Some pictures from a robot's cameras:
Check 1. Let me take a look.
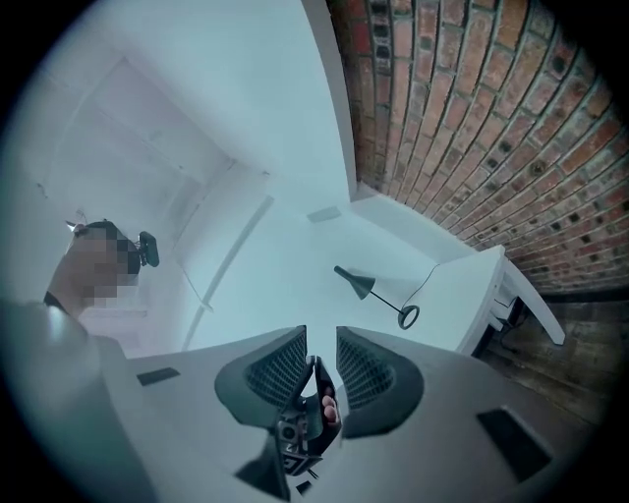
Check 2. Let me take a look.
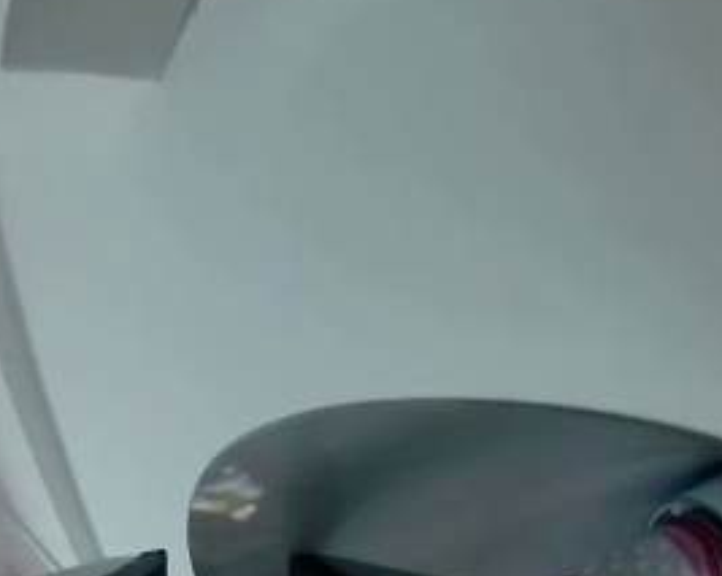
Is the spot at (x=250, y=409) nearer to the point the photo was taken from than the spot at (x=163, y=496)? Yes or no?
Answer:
Yes.
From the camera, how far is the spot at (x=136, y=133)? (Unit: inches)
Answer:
Roughly 12.4 inches.
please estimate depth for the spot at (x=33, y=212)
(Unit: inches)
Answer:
Looks like 16.9 inches.
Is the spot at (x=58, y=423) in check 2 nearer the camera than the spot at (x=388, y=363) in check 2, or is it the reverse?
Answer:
Looks like the spot at (x=388, y=363) in check 2.
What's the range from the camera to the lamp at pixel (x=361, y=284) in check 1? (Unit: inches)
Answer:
Estimated at 27.7 inches.
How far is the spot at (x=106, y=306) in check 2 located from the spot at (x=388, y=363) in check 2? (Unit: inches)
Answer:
I get 13.1 inches.
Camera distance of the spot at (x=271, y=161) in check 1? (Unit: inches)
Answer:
It's 37.5 inches away.
